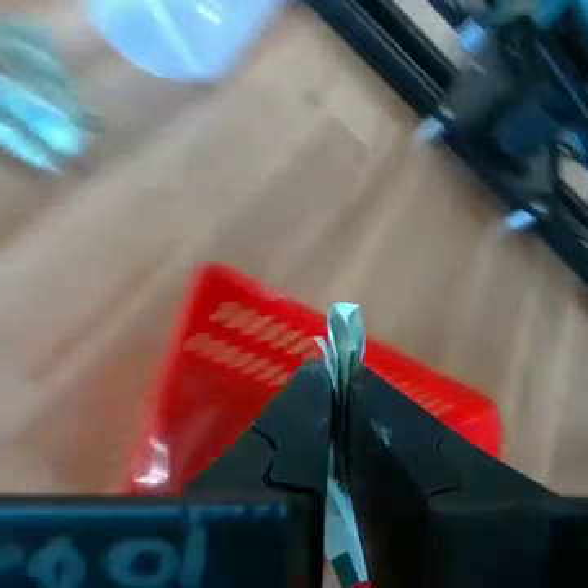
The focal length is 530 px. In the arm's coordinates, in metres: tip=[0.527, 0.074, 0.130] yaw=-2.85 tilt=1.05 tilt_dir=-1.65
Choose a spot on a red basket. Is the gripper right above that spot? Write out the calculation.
Red basket: pixel (245, 332)
Where the gripper would land: (139, 509)
Gap right in the picture ≈ 0.022 m
Gap up in the picture ≈ 0.066 m
Picture right, in the arm's axes = (cos(yaw), sin(yaw)) = (cos(-2.85), sin(-2.85)) = (-0.958, -0.287)
Picture up, in the arm's axes = (-sin(yaw), cos(yaw)) = (0.287, -0.958)
Move = gap right · picture right + gap up · picture up = 0.022 · (-0.958, -0.287) + 0.066 · (0.287, -0.958) = (-0.002, -0.070) m
Target = tip + move = (0.527, 0.074) + (-0.002, -0.070) = (0.525, 0.004) m
Distance to move = √((-0.002)² + (-0.070)²) = 0.070 m
Lined up (within 0.02 m)? 0.070 ≥ 0.02, so no
